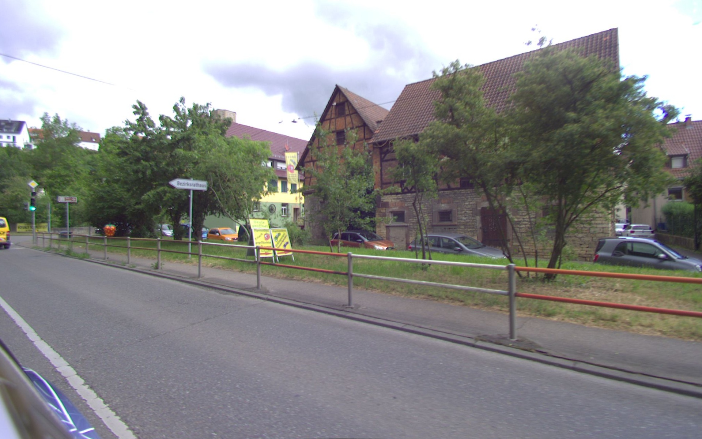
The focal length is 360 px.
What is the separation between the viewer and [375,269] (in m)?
8.86

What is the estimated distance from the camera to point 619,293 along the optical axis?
6.27 metres

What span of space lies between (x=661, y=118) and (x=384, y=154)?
709 inches

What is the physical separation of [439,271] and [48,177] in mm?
62407

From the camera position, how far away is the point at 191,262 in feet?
39.5

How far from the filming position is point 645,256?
33.4ft

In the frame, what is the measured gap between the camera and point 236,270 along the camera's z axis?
33.4ft

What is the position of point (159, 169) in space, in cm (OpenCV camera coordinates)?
(-915, -231, 1789)

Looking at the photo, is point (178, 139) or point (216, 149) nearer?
point (216, 149)

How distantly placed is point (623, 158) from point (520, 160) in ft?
4.51

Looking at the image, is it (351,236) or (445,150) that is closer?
(445,150)

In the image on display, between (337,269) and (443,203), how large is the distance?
12.6 m

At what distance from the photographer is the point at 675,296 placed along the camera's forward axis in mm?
6004

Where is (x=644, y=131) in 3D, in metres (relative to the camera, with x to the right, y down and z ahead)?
(4.21, -1.19, 5.13)

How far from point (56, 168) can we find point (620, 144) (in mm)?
64898

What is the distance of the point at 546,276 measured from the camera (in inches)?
293

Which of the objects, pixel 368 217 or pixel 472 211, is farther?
pixel 472 211

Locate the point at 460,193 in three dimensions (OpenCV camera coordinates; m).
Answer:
(6.20, -1.28, 19.73)

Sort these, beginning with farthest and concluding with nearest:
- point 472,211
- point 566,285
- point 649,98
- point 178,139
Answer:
point 472,211
point 178,139
point 566,285
point 649,98

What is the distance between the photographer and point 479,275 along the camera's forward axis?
825cm

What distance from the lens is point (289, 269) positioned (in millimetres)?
9321

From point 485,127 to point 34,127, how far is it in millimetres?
71225

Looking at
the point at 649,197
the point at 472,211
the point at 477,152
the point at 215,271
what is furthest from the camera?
the point at 472,211
